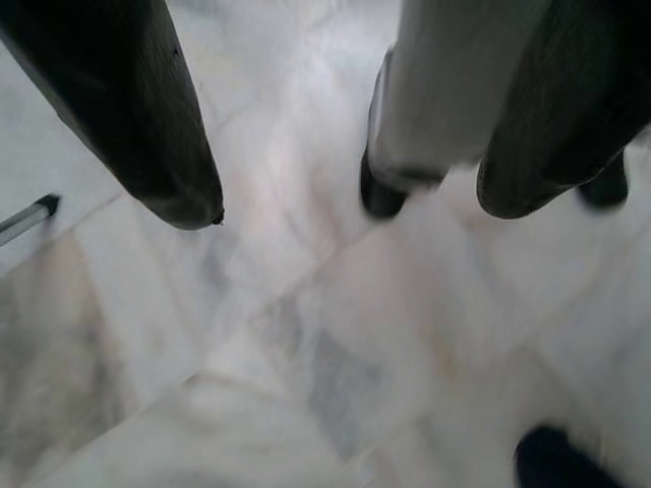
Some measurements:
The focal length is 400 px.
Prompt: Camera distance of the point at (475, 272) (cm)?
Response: 60.2 cm

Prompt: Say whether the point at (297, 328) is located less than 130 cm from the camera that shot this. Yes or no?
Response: yes

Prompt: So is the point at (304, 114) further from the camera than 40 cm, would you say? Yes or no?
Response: yes

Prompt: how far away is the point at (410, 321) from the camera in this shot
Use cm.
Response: 60.8 cm

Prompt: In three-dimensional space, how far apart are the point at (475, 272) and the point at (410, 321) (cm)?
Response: 12.0 cm

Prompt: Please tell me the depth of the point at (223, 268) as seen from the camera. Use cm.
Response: 63.4 cm

